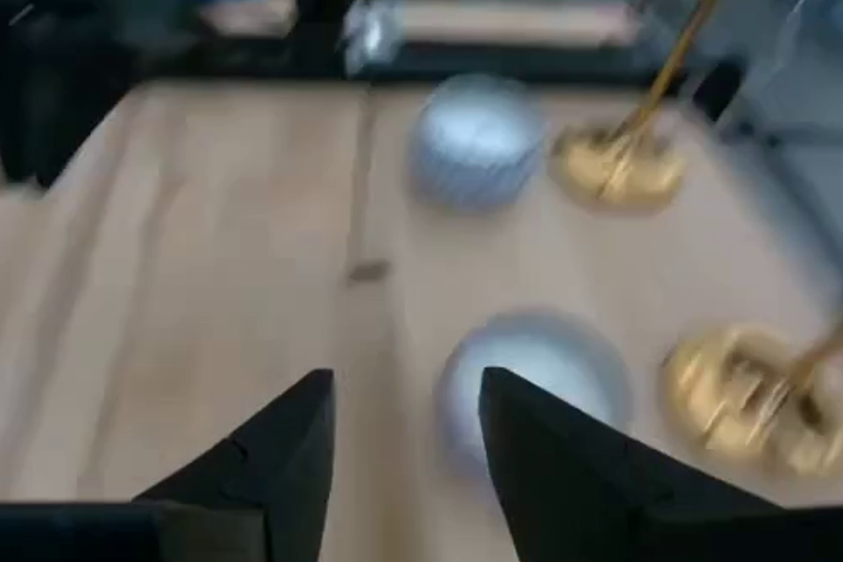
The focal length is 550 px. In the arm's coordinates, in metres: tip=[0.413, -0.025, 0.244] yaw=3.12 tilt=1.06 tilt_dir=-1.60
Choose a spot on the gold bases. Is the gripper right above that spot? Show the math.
Gold bases: pixel (751, 395)
Going straight down, the gripper lands: below the image
Gap right in the image ≈ 0.143 m
Gap up in the image ≈ 0.049 m
Image right, in the arm's axes = (cos(yaw), sin(yaw)) = (cos(3.12), sin(3.12)) = (-1.000, 0.022)
Image up, in the arm's axes = (-sin(yaw), cos(yaw)) = (-0.022, -1.000)
Move = gap right * image right + gap up * image up = 0.143 * (-1.000, 0.022) + 0.049 * (-0.022, -1.000) = (-0.144, -0.046) m
Target = tip + move = (0.413, -0.025) + (-0.144, -0.046) = (0.269, -0.071) m
Distance to move = sqrt((-0.144)^2 + (-0.046)^2) = 0.151 m
Lined up (within 0.02 m)? 0.151 >= 0.02, so no
